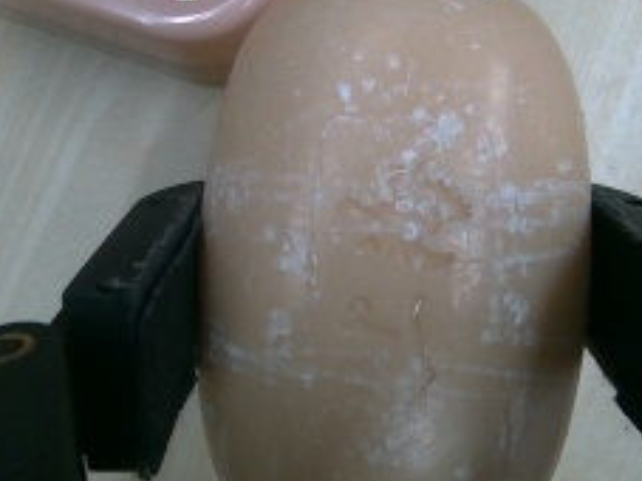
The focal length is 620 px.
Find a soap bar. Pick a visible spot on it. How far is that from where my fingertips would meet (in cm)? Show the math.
Where the fingertips would meet: at (386, 227), depth: about 11.4 cm
Soap bar: at (394, 253), depth: about 7.3 cm
Ahead = object depth - fingertip depth = 7.3 - 11.4 = -4.1 cm
Right of the fingertips: about -0.2 cm
Down from the fingertips: about 0.0 cm
Total distance = sqrt(ahead^2 + right^2 + down^2) = sqrt((-4.1)^2 + (-0.2)^2 + 0.0^2) = 4.1 cm
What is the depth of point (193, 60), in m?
0.128
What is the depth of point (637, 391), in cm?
7.7
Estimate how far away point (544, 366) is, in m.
0.078
